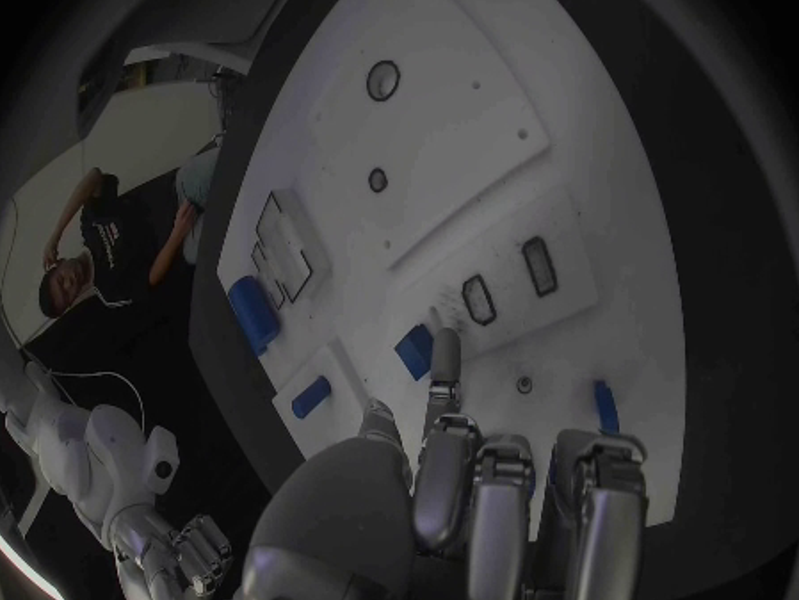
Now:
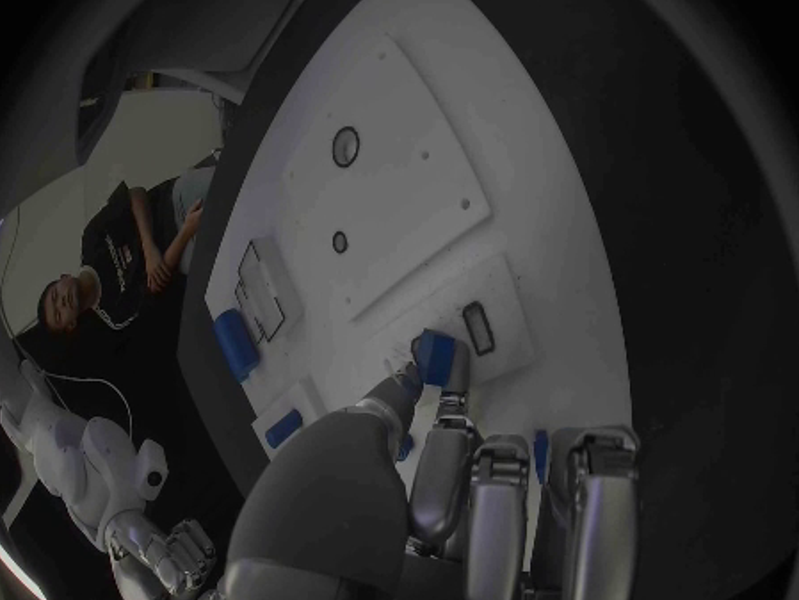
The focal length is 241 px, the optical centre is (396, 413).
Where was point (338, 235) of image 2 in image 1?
[376, 173]
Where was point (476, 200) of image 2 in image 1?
[533, 130]
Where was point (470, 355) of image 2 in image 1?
[530, 297]
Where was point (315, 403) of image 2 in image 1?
[345, 367]
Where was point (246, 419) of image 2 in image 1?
[265, 396]
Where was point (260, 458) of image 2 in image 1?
[281, 436]
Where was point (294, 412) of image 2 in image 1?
[321, 379]
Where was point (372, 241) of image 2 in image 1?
[416, 176]
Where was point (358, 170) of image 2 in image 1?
[397, 103]
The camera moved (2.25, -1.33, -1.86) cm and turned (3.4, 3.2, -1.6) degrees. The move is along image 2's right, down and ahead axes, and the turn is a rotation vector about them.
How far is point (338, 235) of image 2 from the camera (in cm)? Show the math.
Same point in image 1: (376, 173)
Lens distortion: too large to triangulate
Depth ≈ 14.3 cm
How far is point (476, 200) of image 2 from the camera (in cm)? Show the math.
Same point in image 1: (533, 130)
Lens distortion: too large to triangulate
Depth ≈ 10.1 cm
